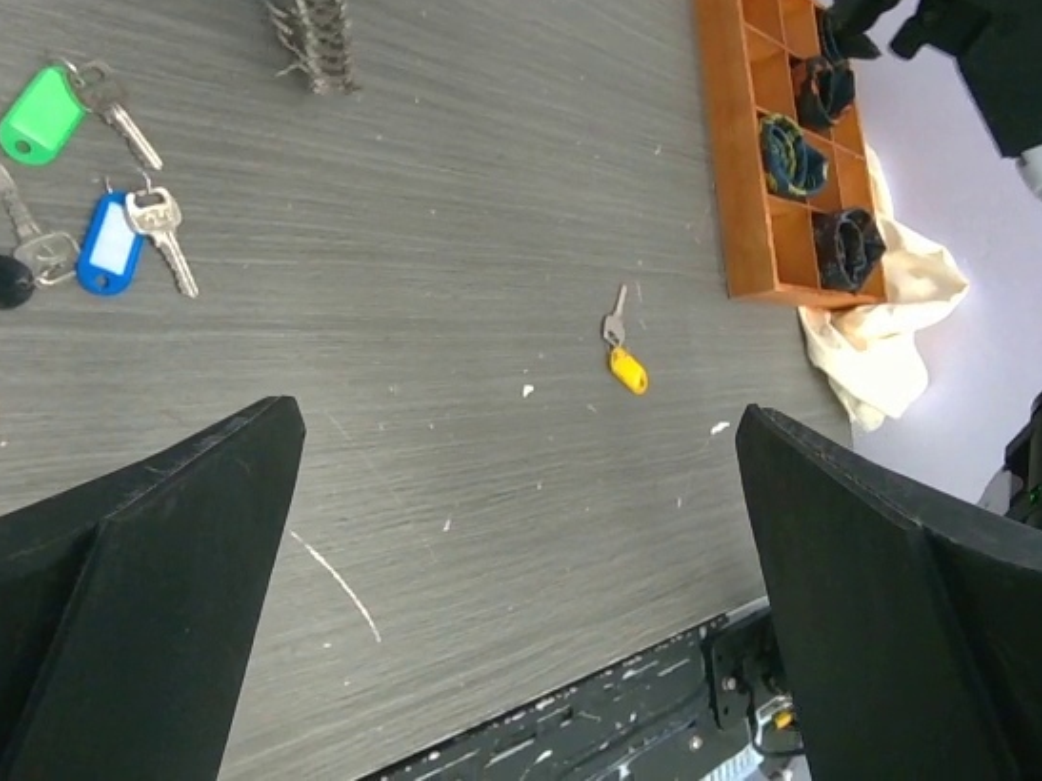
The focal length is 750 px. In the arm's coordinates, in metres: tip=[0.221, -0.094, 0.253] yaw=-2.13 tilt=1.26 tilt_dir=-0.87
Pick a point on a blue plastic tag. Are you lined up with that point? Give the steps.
Blue plastic tag: at (111, 256)
Spot straight below the gripper: (129, 466)
Error right in the image ≈ -0.021 m
Error up in the image ≈ 0.088 m
Image right, in the arm's axes = (cos(yaw), sin(yaw)) = (cos(-2.13), sin(-2.13)) = (-0.531, -0.848)
Image up, in the arm's axes = (-sin(yaw), cos(yaw)) = (0.848, -0.531)
Move = error right * image right + error up * image up = -0.021 * (-0.531, -0.848) + 0.088 * (0.848, -0.531) = (0.086, -0.029) m
Target = tip + move = (0.221, -0.094) + (0.086, -0.029) = (0.307, -0.123) m
Distance to move = sqrt(0.086^2 + (-0.029)^2) = 0.091 m
Lined up (within 0.02 m)? 0.091 >= 0.02, so no
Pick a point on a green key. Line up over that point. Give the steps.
Green key: at (46, 113)
Spot straight below the gripper: (129, 466)
Error right in the image ≈ -0.054 m
Error up in the image ≈ 0.145 m
Image right, in the arm's axes = (cos(yaw), sin(yaw)) = (cos(-2.13), sin(-2.13)) = (-0.531, -0.848)
Image up, in the arm's axes = (-sin(yaw), cos(yaw)) = (0.848, -0.531)
Move = error right * image right + error up * image up = -0.054 * (-0.531, -0.848) + 0.145 * (0.848, -0.531) = (0.152, -0.031) m
Target = tip + move = (0.221, -0.094) + (0.152, -0.031) = (0.373, -0.125) m
Distance to move = sqrt(0.152^2 + (-0.031)^2) = 0.155 m
Lined up before moving (within 0.02 m)? 0.155 >= 0.02, so no
